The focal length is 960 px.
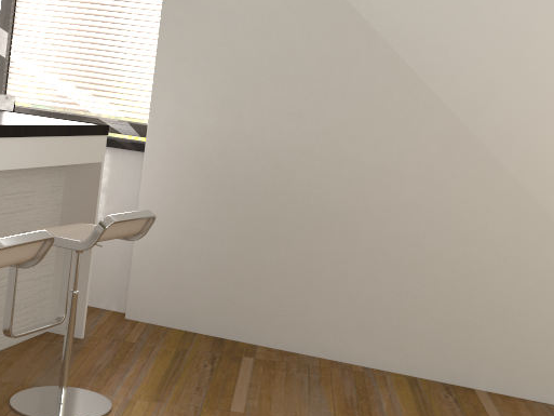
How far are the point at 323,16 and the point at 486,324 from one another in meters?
1.85

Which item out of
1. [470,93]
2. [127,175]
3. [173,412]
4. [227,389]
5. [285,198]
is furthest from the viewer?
[127,175]

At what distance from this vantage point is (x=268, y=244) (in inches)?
211

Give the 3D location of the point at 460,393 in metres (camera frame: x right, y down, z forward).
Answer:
(0.94, 0.95, 4.97)

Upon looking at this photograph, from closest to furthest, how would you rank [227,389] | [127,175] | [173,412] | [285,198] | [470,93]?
[173,412] → [227,389] → [470,93] → [285,198] → [127,175]

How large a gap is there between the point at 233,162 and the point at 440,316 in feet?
4.60

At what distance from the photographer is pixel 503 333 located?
5.02 m

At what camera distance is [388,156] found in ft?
16.8

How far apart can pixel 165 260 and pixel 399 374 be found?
1.46 meters

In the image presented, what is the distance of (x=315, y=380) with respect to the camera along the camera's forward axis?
4.89m

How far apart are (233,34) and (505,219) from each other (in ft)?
5.89

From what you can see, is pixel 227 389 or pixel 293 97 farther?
pixel 293 97

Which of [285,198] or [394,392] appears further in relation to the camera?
[285,198]

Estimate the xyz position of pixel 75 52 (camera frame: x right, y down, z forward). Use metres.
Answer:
(-1.26, -0.97, 5.92)

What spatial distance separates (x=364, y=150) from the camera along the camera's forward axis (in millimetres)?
5149

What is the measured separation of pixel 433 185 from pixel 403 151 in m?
0.24

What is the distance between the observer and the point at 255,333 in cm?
542

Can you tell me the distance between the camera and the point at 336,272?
5.25 metres

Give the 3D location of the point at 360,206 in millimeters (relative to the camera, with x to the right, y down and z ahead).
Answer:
(450, -7, 5184)

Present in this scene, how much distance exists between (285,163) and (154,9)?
52.3 inches

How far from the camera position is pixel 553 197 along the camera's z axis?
489 centimetres

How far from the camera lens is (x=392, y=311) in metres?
5.18

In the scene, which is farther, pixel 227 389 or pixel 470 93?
pixel 470 93
